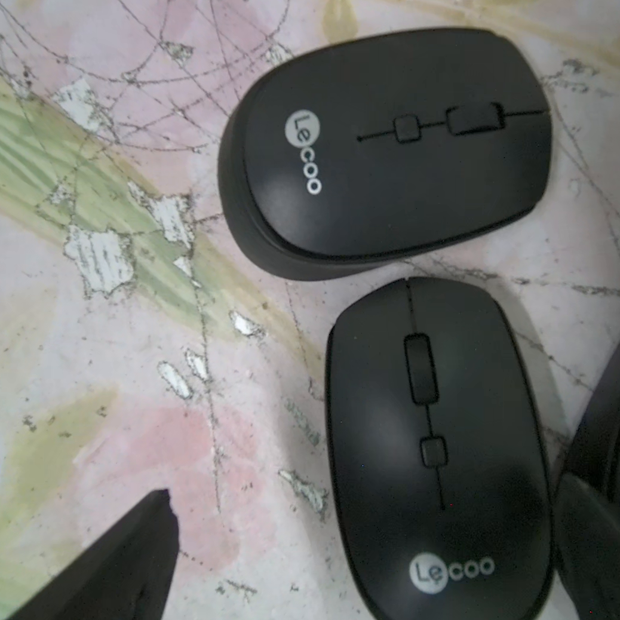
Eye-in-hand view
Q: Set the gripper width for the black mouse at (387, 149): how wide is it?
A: 5.6 centimetres
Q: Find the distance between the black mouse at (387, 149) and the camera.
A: 10.2 centimetres
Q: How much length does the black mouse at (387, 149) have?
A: 9.3 centimetres
